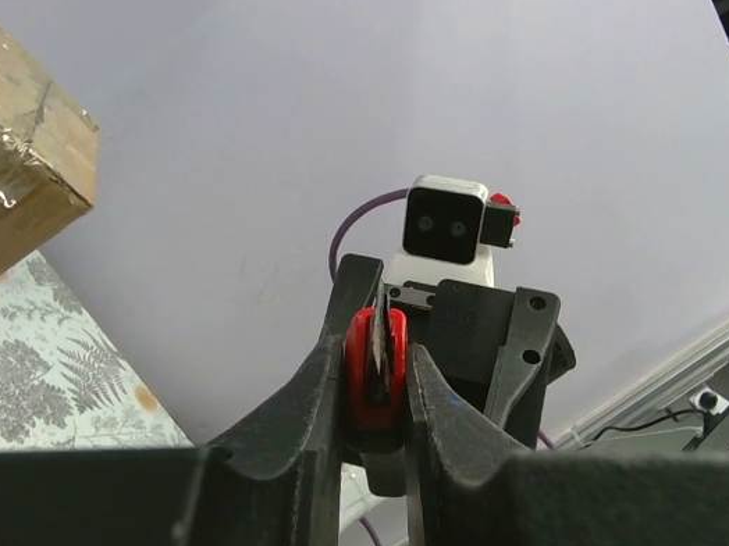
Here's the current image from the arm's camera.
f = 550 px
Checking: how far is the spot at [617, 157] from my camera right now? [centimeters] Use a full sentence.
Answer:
The spot at [617, 157] lies at roughly 77.2 cm from the camera.
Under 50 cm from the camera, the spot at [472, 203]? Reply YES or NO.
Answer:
YES
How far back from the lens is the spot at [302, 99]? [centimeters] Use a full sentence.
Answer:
The estimated depth of the spot at [302, 99] from the camera is 75.0 cm.
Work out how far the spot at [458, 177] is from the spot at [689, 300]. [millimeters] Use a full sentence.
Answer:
The distance from the spot at [458, 177] to the spot at [689, 300] is 403 mm.
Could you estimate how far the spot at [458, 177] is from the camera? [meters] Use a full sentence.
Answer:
From the viewpoint of this photo, the spot at [458, 177] is 0.769 m away.
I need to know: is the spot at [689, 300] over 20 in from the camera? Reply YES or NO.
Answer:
YES
